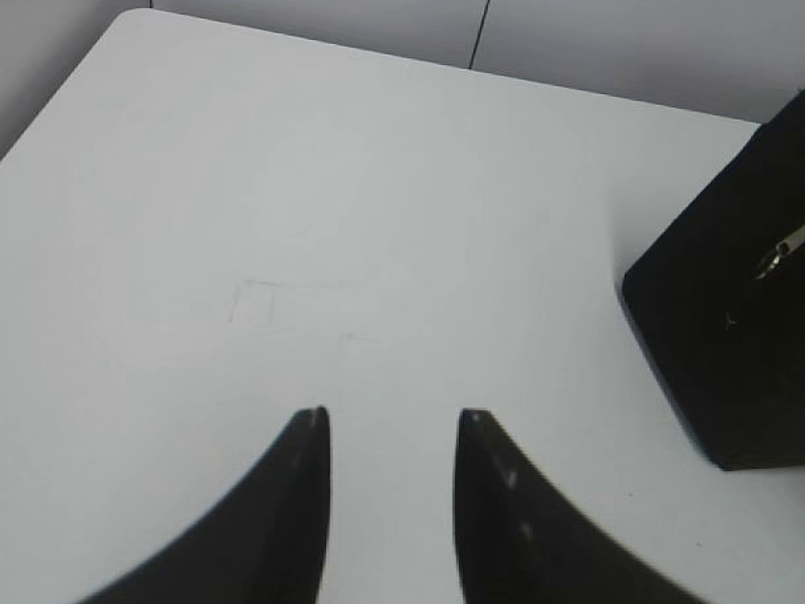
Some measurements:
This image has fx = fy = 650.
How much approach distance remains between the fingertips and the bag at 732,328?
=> About 24.7 centimeters.
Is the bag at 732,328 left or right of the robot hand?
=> Right for the bag at 732,328.
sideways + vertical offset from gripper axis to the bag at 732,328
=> It's 19.8 centimeters to the right and 8.5 centimeters down.
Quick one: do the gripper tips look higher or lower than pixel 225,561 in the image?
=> The gripper tips are higher in the image.
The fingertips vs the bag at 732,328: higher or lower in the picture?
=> In the picture, the fingertips appear lower than the bag at 732,328.
